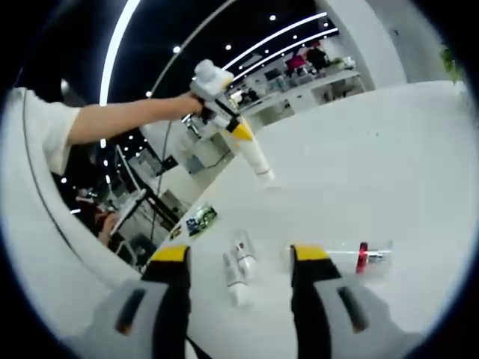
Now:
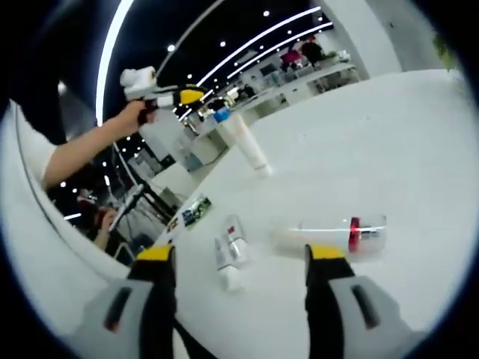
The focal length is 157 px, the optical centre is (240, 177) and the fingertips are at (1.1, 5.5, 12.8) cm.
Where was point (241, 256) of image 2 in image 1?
[250, 273]
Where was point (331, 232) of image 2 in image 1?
[339, 255]
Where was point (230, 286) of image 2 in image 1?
[239, 302]
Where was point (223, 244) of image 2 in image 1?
[232, 261]
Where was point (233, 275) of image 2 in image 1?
[243, 292]
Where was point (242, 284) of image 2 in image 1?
[251, 301]
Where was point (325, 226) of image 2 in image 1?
[333, 248]
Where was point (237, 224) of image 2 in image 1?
[246, 241]
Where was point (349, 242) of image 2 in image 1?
[357, 265]
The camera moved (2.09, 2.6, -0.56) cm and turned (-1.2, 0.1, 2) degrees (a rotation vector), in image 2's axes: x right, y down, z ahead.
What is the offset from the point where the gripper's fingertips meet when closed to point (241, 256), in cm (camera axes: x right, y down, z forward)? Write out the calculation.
In image 1: (250, 273)
Lens distortion: too large to triangulate
Depth by eye: about 23.5 cm
Right of the camera: about 0.2 cm
Down from the camera: about 12.9 cm
Offset = (right, down, depth) - fingertips = (0.2, 12.9, 23.5) - (1.1, 5.5, 12.8) = (-0.9, 7.4, 10.7) cm
Is that point where the fingertips would close? no
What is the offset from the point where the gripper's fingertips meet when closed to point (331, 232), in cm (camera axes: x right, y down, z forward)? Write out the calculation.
In image 1: (339, 255)
Lens distortion: too large to triangulate
Depth by eye: about 18.7 cm
Right of the camera: about 13.0 cm
Down from the camera: about 7.9 cm
Offset = (right, down, depth) - fingertips = (13.0, 7.9, 18.7) - (1.1, 5.5, 12.8) = (11.9, 2.4, 5.9) cm
Is that point where the fingertips would close? no
